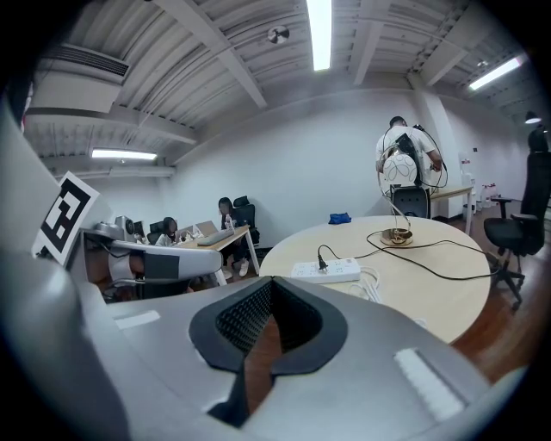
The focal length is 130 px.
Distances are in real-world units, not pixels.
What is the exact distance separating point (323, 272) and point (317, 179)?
181.5 centimetres

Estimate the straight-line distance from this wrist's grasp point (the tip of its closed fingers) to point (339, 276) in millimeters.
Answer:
323

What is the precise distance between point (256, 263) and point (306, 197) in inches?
49.48

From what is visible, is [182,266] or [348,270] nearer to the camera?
[182,266]

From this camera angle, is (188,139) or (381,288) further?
(188,139)

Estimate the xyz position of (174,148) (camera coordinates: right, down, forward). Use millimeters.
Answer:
(-2520, -1703, 2523)

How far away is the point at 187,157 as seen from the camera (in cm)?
251.7

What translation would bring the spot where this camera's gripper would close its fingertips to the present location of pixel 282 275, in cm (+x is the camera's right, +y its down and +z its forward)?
(3.4, 16.1, 34.5)

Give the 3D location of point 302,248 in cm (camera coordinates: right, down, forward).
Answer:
(13.8, 16.1, 64.4)

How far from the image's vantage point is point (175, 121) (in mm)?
1716

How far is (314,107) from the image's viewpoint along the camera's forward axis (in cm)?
170.7

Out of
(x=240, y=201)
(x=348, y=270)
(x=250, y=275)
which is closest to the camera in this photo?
(x=348, y=270)

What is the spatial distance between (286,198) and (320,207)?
57.4 cm

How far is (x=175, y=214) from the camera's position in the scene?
114.09 inches

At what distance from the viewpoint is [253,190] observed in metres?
2.231

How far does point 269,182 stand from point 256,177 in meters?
0.253

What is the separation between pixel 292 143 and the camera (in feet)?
6.314

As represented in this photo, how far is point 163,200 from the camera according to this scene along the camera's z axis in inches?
117.51

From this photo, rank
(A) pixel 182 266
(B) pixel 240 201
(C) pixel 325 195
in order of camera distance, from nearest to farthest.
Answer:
(A) pixel 182 266, (C) pixel 325 195, (B) pixel 240 201

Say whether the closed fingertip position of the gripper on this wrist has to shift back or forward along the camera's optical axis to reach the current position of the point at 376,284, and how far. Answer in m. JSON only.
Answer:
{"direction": "forward", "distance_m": 0.165}

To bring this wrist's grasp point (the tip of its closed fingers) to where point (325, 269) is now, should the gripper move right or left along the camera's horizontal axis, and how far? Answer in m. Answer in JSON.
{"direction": "right", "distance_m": 0.163}

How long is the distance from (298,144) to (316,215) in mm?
1191

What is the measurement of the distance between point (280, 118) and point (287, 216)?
168.8 centimetres

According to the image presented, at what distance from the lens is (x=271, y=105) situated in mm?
1823

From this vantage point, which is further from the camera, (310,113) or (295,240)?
(310,113)

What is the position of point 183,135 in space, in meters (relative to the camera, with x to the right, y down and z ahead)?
(-1.789, -1.586, 1.972)

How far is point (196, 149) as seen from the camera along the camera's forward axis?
2.402 metres
